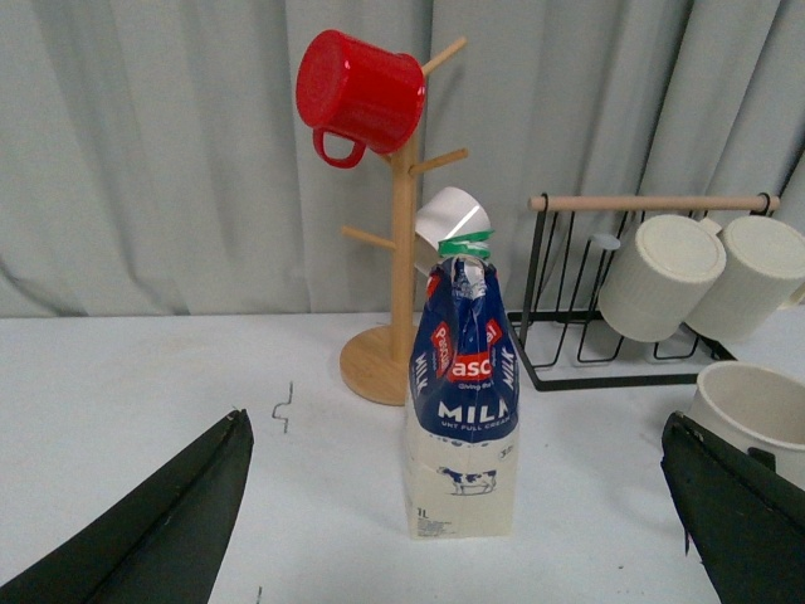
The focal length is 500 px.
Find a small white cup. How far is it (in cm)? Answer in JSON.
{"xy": [454, 213], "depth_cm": 46.5}
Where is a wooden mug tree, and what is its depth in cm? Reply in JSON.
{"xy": [375, 355], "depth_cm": 52.4}
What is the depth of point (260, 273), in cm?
57.3
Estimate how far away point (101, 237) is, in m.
0.528
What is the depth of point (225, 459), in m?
0.086
